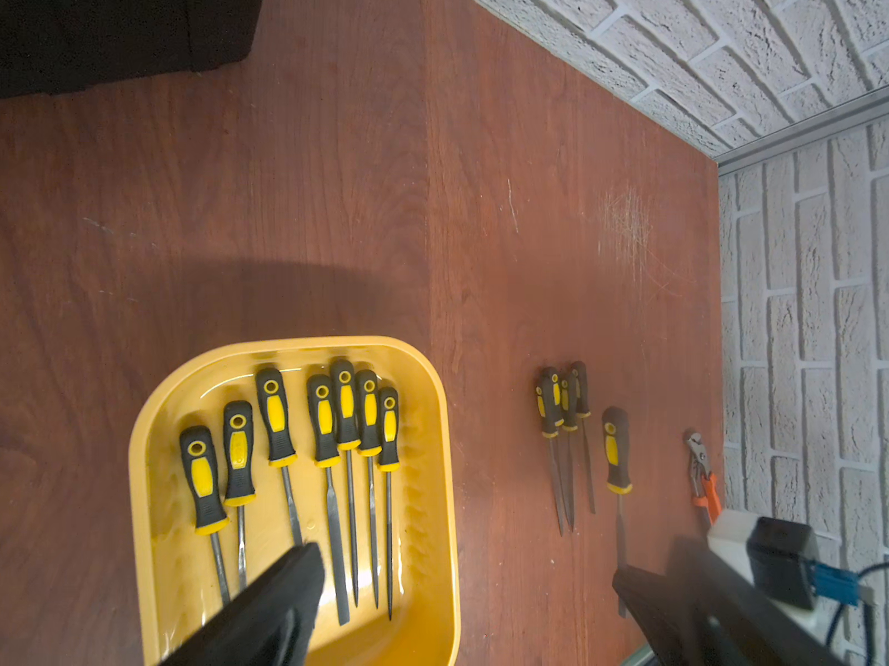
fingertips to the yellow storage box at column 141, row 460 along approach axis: 6.9 cm
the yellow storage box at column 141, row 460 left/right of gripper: left
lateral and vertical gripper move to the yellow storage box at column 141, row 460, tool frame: 16.7 cm to the left and 3.7 cm down
